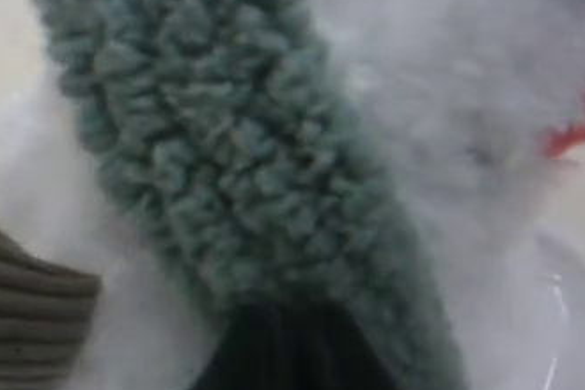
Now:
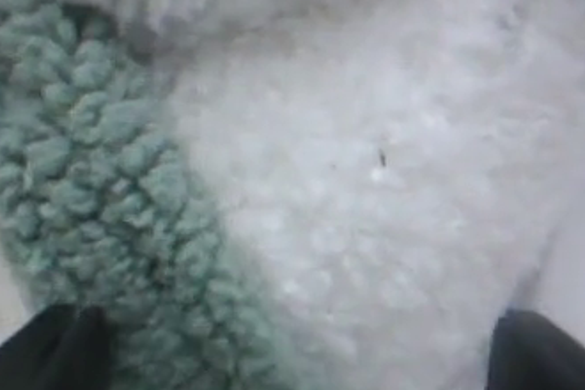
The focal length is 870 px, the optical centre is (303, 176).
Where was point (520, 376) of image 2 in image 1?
on the gripper
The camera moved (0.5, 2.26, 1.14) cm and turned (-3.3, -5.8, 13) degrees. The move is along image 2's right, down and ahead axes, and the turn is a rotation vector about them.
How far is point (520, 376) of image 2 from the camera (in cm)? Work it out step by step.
Same point in image 1: it moves with the camera, so can't triangulate
Depth ≈ 10.5 cm
